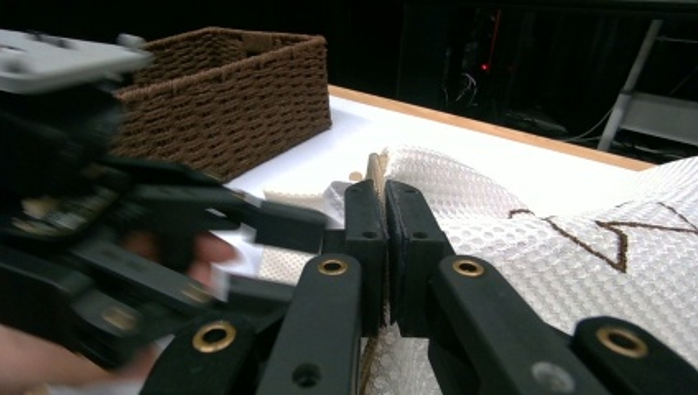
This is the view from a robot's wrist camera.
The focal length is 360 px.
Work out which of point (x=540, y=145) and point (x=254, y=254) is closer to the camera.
Point (x=254, y=254).
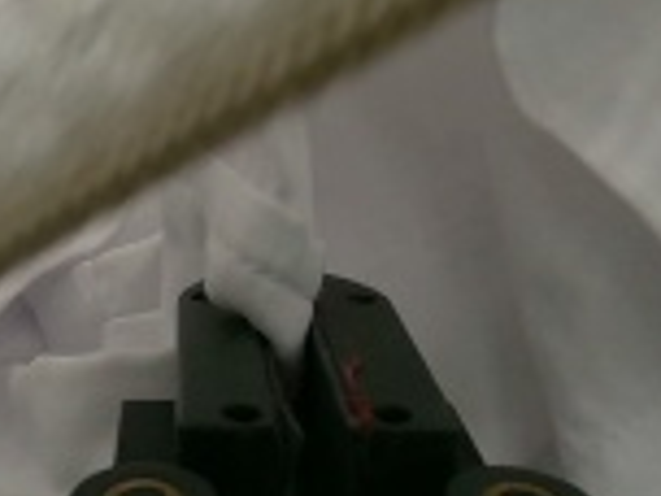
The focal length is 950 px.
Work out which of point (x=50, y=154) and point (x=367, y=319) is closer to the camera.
Point (x=50, y=154).
